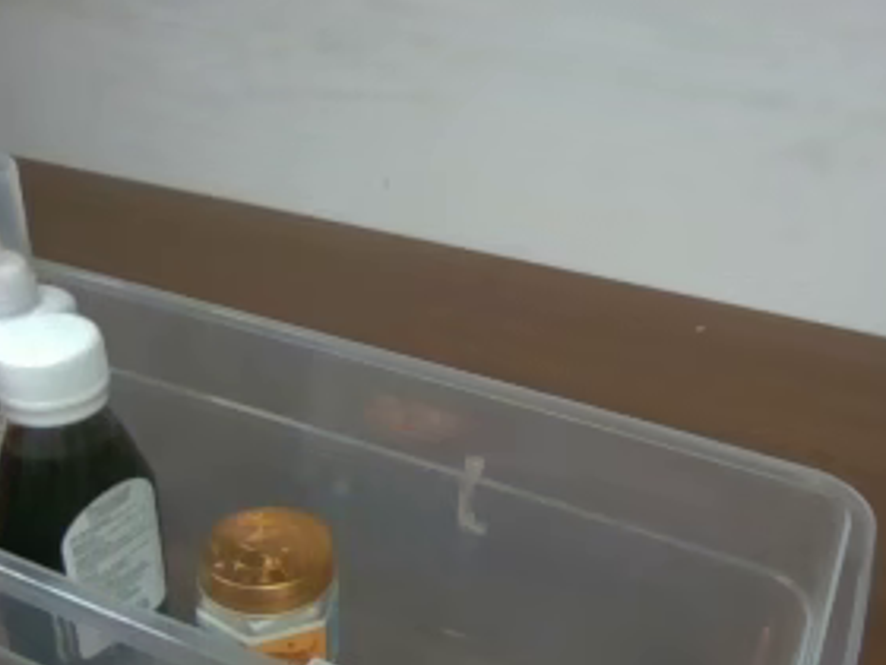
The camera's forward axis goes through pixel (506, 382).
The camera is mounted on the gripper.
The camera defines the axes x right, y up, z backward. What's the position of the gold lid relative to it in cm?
(-7.1, -5.6, -30.6)
